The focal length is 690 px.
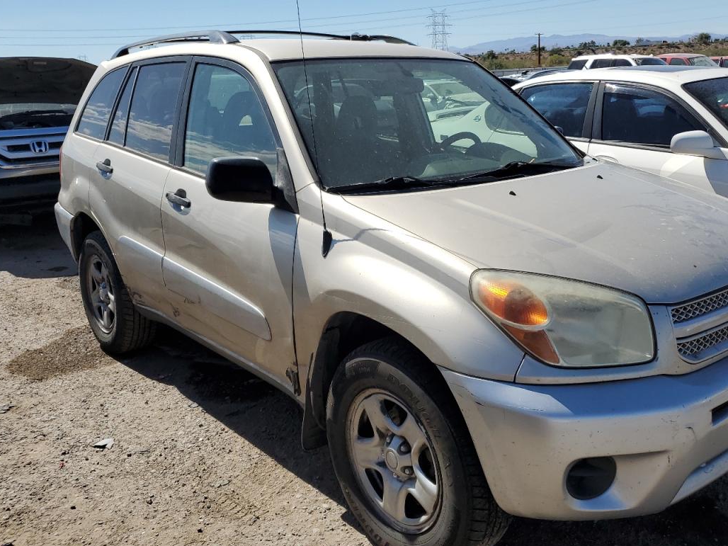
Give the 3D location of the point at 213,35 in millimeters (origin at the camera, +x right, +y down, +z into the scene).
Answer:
(-783, -1241, 3628)

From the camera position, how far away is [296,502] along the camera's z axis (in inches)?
117

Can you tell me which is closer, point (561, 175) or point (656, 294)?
point (656, 294)

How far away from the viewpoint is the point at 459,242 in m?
2.29

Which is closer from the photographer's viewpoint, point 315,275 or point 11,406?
point 315,275

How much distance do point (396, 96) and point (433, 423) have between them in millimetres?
1692

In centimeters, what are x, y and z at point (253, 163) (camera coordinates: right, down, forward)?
(-42, -42, 267)

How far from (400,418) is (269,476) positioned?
3.35ft

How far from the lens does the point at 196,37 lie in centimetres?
380

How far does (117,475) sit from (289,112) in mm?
1861

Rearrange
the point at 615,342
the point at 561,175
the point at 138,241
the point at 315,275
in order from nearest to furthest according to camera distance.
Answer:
the point at 615,342, the point at 315,275, the point at 561,175, the point at 138,241

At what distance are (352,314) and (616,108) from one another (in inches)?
146

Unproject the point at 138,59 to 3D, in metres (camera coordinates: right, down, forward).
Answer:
(-1.34, -1.27, 4.17)

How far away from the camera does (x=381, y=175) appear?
282 centimetres

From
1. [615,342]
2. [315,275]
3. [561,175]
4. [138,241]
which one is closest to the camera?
[615,342]

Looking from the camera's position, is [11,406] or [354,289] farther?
[11,406]

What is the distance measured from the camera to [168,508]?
2990 mm

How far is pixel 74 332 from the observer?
513 centimetres

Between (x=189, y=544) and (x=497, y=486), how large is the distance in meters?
1.34

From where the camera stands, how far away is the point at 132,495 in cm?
310

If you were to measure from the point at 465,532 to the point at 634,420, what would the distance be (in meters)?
0.66

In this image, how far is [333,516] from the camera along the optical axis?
2869 millimetres

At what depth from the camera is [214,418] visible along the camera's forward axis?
12.3 feet
